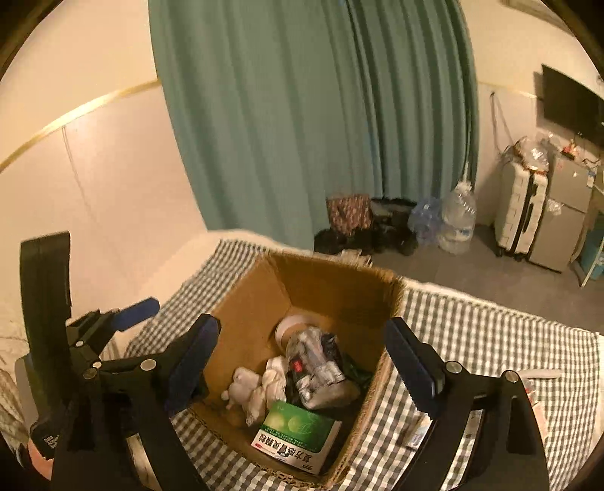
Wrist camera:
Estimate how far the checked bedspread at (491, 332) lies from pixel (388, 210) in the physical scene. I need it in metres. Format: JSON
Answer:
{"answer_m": 1.640}
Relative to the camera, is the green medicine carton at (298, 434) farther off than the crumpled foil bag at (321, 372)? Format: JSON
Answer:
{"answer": false}
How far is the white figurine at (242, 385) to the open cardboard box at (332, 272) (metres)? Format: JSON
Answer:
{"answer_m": 0.224}
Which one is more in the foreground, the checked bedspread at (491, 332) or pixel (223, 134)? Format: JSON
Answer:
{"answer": "checked bedspread at (491, 332)"}
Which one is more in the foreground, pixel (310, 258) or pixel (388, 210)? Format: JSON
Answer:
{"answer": "pixel (310, 258)"}
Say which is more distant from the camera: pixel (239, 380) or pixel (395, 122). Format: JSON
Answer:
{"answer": "pixel (395, 122)"}
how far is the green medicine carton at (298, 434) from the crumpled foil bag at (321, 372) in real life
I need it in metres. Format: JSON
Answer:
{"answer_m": 0.089}
